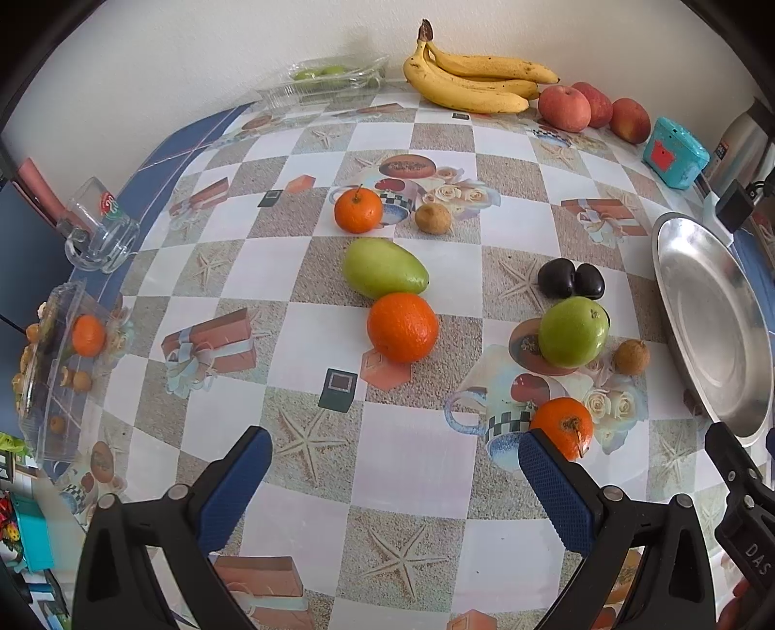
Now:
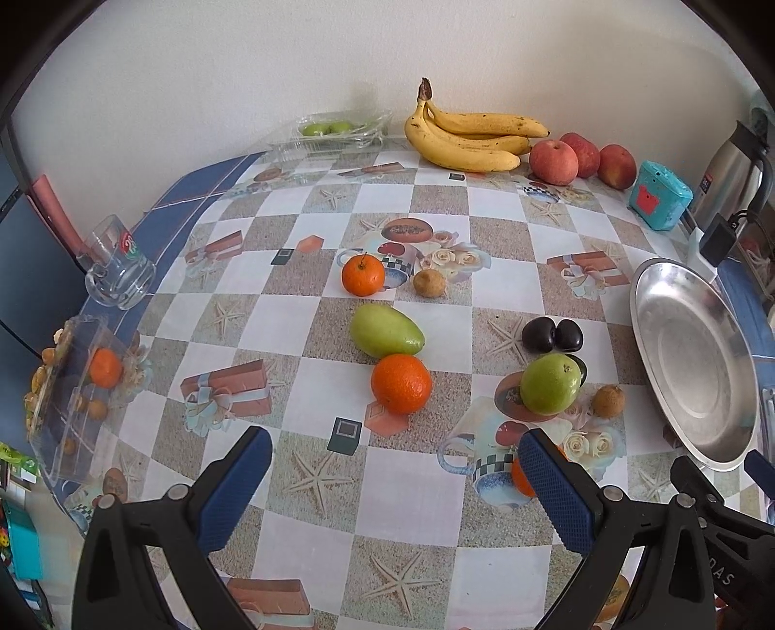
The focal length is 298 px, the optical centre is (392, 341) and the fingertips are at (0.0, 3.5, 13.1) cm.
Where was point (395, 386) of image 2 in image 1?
[395, 329]
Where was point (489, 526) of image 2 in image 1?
[503, 495]
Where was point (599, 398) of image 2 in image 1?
[622, 353]
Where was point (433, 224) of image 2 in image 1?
[436, 160]
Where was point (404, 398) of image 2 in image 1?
[405, 343]
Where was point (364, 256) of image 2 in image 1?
[358, 189]
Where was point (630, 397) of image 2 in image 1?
[652, 354]
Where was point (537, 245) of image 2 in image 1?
[550, 187]
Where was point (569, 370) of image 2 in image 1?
[597, 317]
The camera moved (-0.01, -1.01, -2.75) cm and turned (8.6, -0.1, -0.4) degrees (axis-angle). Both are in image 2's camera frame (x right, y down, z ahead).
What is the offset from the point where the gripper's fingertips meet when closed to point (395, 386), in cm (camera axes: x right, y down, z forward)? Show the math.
In image 1: (395, 329)
Lens distortion: small
Corrected for the turn = (395, 329) rotated by (-8.6, 0.1, 0.4) degrees = (395, 374)
Parallax in y = 374 - 386 = -12 px
Pixels from centre = 374 - 341 = 33 px
Depth = (focal length * move down - pixels from centre * move ahead) / parallax = (298 * (-1.01) - 33 * (-2.75)) / (-12) = (-300.98 - (-90.75)) / (-12) = -210.23 / (-12) = 17.5 cm
Right of the camera = (x - centre x) * depth / focal length = (395 - 392) * 17.5 / 298 = 0.2 cm
Down from the camera = (y - centre y) * depth / focal length = (386 - 341) * 17.5 / 298 = 2.6 cm
From the fingertips = (right, down, depth) - fingertips = (0.2, 2.6, 17.5) - (0.0, 3.5, 13.1) = (0.2, -0.9, 4.4) cm
Between the fingers? no
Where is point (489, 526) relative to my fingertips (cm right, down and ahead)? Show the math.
In image 1: (503, 495)
Lens distortion: too large to triangulate
Estimated depth ≈ 15.7 cm
Right of the camera ≈ 6.2 cm
Down from the camera ≈ 11.8 cm
From the fingertips = (right, down, depth) - fingertips = (6.2, 11.8, 15.7) - (0.0, 3.5, 13.1) = (6.2, 8.3, 2.6) cm
Between the fingers? no
